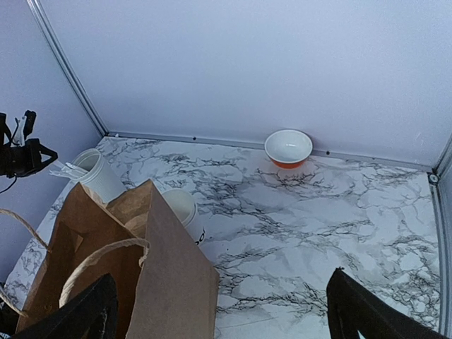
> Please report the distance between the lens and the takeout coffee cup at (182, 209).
Looks like 444 millimetres.
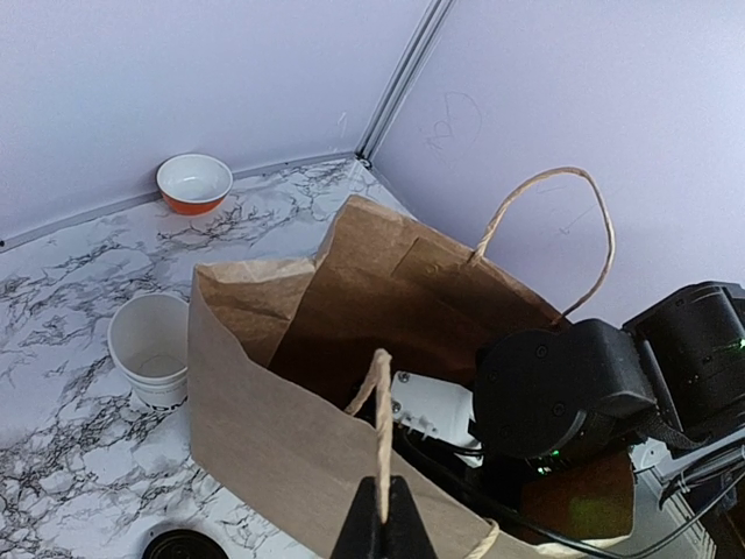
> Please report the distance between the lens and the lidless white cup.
Looks like 356 millimetres.
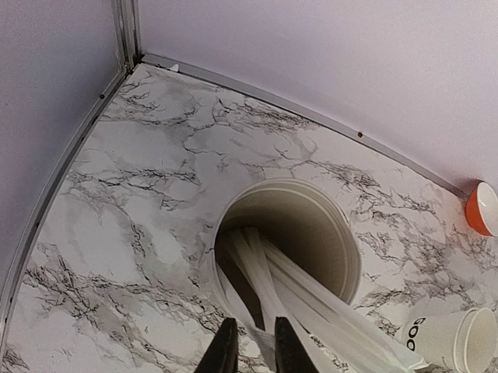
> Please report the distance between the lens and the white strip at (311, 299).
Looks like 159 millimetres.
